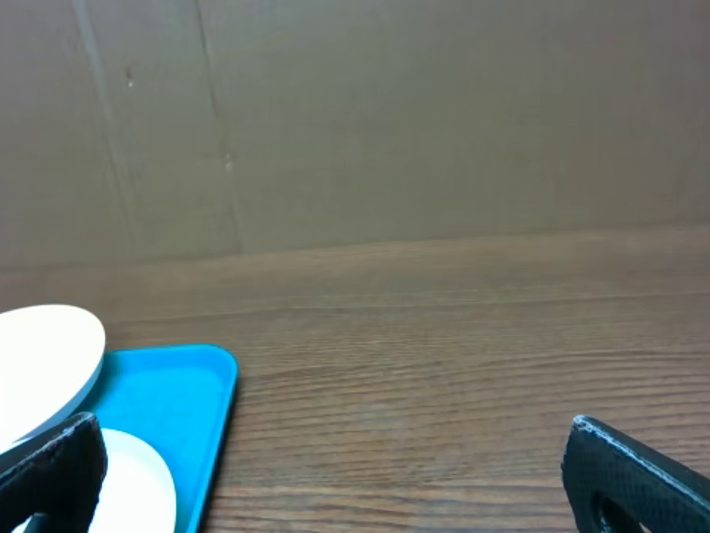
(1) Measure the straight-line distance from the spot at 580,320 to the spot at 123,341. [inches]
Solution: 17.2 in
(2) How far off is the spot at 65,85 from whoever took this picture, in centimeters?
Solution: 55.0 cm
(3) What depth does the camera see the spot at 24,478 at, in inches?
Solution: 2.7 in
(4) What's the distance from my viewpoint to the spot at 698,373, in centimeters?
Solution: 36.7 cm
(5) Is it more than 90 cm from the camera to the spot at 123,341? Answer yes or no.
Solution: No
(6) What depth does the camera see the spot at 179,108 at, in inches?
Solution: 22.1 in
